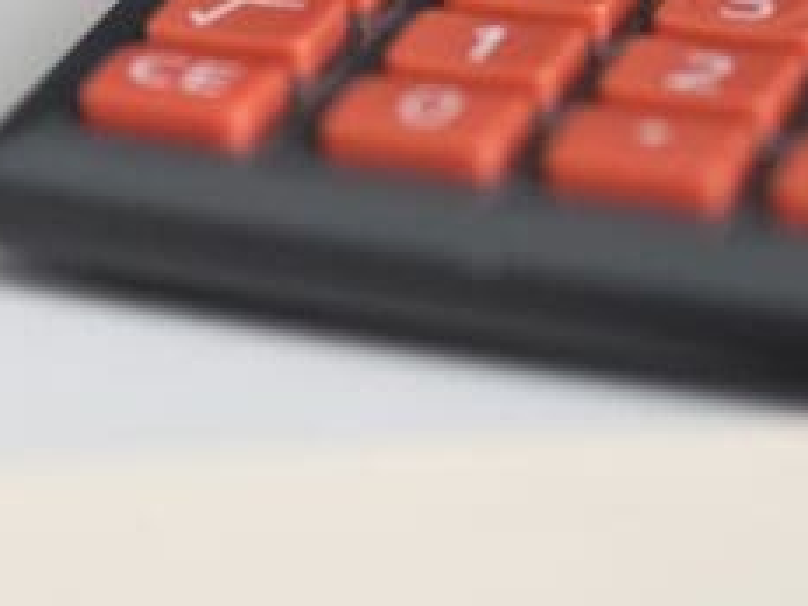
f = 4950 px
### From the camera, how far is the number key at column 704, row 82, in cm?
29.4 cm

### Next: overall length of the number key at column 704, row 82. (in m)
0.012 m

